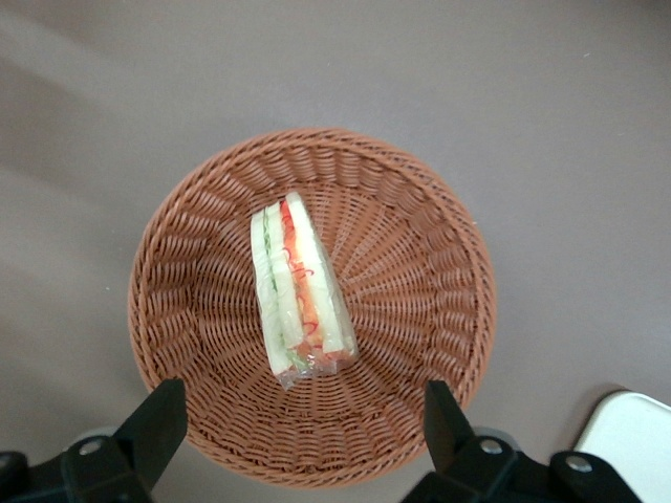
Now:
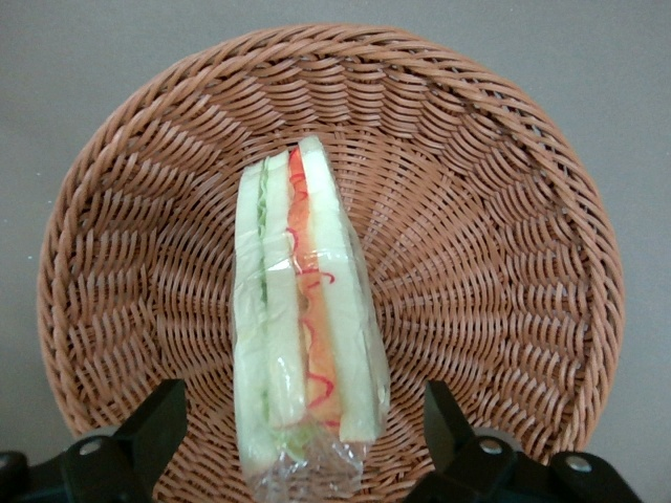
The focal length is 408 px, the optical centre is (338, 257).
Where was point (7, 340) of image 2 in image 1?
[93, 348]
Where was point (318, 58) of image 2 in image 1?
[293, 148]
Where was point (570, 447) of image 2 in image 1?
[476, 371]
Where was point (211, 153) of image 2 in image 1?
[229, 207]
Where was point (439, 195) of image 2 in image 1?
[378, 220]
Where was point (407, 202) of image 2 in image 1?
[358, 227]
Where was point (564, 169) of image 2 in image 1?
[445, 198]
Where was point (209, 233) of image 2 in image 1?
[231, 259]
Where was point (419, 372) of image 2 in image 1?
[379, 339]
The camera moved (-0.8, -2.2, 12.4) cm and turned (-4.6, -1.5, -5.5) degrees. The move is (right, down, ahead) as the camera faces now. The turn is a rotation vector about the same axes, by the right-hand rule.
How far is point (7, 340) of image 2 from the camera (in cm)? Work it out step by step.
Same point in image 1: (93, 348)
Lens distortion: small
Corrected for the turn = (93, 348) rotated by (4.6, 1.5, 5.5) degrees = (104, 290)
Parallax in x = 104 - 7 = 97 px
Pixels from centre = 104 - 338 = -234 px
Depth = (focal length × move right - pixels from centre × move ahead) / parallax = (408 × (-0.8) - (-234) × 12.4) / 97 = (-326.4 - (-2901.6)) / 97 = 2575.2 / 97 = 26.5 cm
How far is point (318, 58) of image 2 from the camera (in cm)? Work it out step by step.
Same point in image 1: (293, 148)
Lens distortion: small
Corrected for the turn = (293, 148) rotated by (4.6, 1.5, 5.5) degrees = (315, 109)
Parallax in y = 109 - 58 = 51 px
Pixels from centre = 109 - 257 = -148 px
Depth = (focal length × move down - pixels from centre × move ahead) / parallax = (408 × (-2.2) - (-148) × 12.4) / 51 = (-897.6 - (-1835.2)) / 51 = 937.6 / 51 = 18.4 cm
